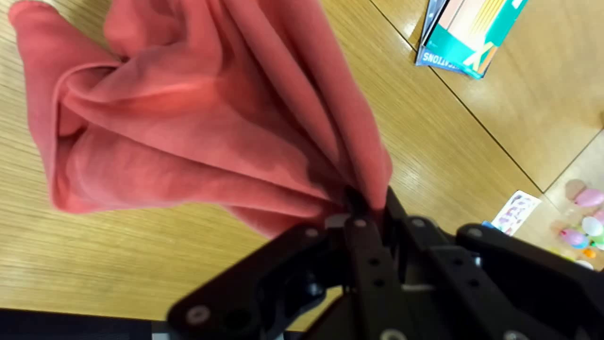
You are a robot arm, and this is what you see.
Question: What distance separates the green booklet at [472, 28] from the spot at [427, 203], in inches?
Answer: 19.2 in

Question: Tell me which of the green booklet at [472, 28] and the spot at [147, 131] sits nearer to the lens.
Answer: the spot at [147, 131]

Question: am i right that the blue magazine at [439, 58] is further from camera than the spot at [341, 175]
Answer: yes

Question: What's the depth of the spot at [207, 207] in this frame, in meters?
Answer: 0.668 m

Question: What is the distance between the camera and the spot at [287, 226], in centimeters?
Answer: 17.9 cm

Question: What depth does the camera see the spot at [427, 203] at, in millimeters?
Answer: 1006 mm

